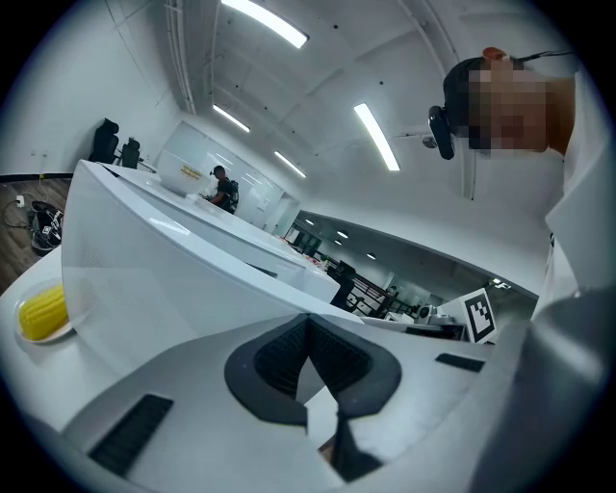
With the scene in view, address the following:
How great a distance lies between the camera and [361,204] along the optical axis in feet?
12.548

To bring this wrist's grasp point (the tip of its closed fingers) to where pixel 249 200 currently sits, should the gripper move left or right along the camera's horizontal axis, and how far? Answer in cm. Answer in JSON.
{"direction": "left", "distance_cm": 199.9}

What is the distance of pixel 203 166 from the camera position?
3707mm

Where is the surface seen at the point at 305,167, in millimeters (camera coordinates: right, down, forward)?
(-53, -2943, 5149)

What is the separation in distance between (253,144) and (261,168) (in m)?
0.866

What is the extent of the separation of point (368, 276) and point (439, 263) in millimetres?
3130

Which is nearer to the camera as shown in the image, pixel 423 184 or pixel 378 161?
pixel 423 184

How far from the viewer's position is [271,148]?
4600mm

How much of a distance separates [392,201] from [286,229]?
12.300 ft

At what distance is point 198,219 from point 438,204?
3801 mm

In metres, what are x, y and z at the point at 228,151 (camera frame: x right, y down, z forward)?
(-2.576, -3.050, 3.966)

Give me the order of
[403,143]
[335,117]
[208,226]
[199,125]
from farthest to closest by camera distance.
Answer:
[199,125]
[335,117]
[403,143]
[208,226]

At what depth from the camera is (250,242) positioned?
21.1 cm

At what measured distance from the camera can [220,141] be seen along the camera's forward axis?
3.712 m

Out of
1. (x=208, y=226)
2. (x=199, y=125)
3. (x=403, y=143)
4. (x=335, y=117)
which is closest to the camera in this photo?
(x=208, y=226)

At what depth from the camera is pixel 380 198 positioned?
11.318 feet

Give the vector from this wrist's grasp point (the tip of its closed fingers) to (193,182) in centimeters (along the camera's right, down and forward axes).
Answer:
(-18.1, -14.8, 7.0)

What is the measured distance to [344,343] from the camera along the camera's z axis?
72mm

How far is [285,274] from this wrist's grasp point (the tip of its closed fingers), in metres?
0.153

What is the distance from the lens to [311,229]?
579.6 cm

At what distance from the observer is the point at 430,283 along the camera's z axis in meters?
4.997

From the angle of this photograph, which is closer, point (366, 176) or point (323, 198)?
point (366, 176)

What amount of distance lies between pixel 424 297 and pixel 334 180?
6557mm

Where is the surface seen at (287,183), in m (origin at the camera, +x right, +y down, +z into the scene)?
(-0.746, -2.310, 5.241)

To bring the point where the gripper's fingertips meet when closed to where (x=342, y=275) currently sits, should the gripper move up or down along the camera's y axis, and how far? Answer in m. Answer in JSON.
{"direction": "down", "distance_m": 0.387}

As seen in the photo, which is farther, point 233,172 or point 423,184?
point 233,172

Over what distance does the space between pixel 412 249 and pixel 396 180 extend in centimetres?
332.2
